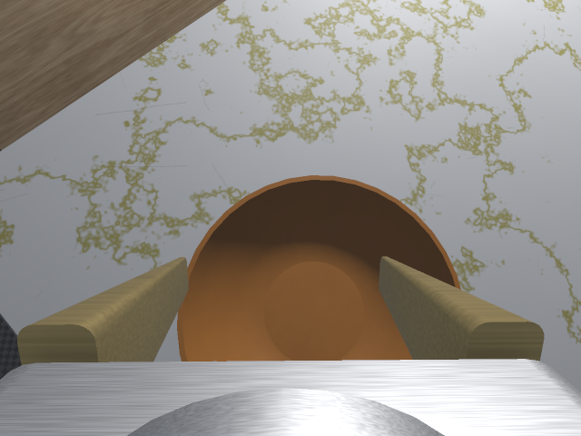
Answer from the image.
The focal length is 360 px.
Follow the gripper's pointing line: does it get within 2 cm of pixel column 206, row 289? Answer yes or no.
no
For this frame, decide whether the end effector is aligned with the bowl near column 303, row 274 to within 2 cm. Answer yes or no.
no
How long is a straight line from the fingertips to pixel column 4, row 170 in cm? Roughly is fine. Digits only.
23
